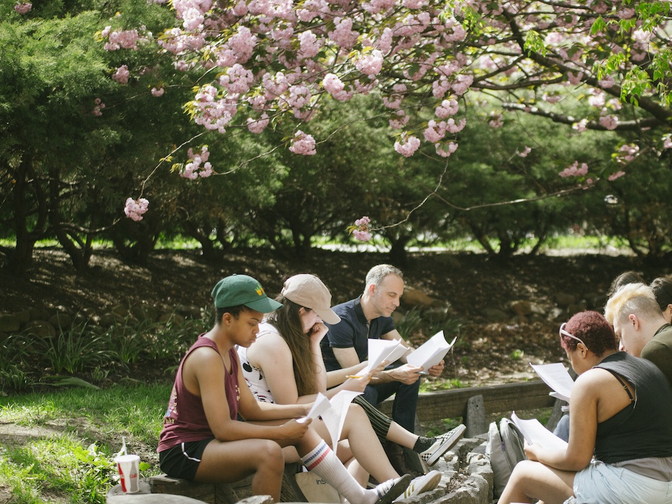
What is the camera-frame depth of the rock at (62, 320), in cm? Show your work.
Opposite edges: (51, 315), (71, 326)
Real span parallel to the image plane: about 22.3 cm
Span in pixels = sqrt((71 - 51)^2 + (326 - 315)^2) = 23 px
Focal length: about 760 px
Depth = focal length * real span / span in pixels = 760 * 22.3 / 23 = 736.9 cm
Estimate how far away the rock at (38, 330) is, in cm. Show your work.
Opposite edges: (25, 326), (56, 333)
Real span parallel to the image plane: about 30.1 cm
Span in pixels = sqrt((56 - 25)^2 + (333 - 326)^2) = 32 px
Depth = focal length * real span / span in pixels = 760 * 30.1 / 32 = 714.9 cm
